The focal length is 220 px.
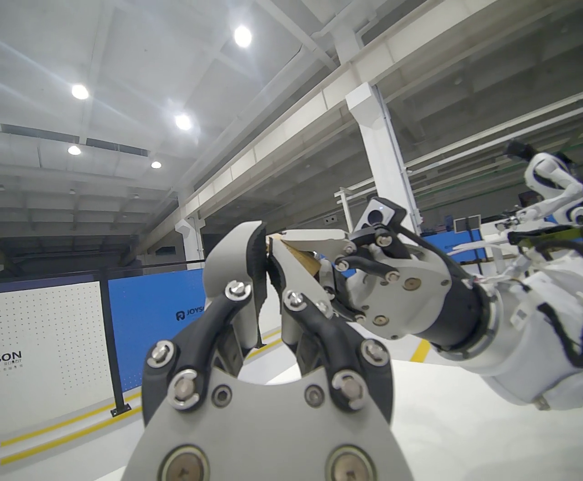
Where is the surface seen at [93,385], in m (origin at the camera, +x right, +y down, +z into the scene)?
(-1.372, 1.066, 1.524)

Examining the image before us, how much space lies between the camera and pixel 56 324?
1.450 metres

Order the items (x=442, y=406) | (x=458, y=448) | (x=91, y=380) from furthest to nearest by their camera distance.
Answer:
(x=91, y=380), (x=442, y=406), (x=458, y=448)

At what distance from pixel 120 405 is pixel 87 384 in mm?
298

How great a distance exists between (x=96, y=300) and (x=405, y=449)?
2106 mm

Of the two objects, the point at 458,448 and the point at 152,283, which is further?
the point at 152,283

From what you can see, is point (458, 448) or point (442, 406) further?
point (442, 406)

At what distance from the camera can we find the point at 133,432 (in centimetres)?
130.6

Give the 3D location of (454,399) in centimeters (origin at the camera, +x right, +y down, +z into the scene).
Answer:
(32.7, 28.6, 37.0)

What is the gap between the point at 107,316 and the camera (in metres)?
1.683

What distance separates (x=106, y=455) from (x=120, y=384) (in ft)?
1.954

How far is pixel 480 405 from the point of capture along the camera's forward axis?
0.336m

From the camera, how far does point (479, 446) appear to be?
26.2 cm

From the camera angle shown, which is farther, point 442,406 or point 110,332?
point 110,332

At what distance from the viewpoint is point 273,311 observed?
291.3 cm

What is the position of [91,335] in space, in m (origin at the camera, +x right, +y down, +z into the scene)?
(-1.406, 0.707, 1.580)

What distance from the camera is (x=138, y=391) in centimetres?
171.5

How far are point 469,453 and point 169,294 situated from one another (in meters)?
2.216

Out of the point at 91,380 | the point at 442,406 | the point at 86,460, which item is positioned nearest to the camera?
the point at 442,406

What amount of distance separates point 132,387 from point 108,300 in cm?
73.6

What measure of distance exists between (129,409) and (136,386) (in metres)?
0.168

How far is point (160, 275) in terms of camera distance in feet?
6.681

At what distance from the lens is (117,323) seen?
1722mm
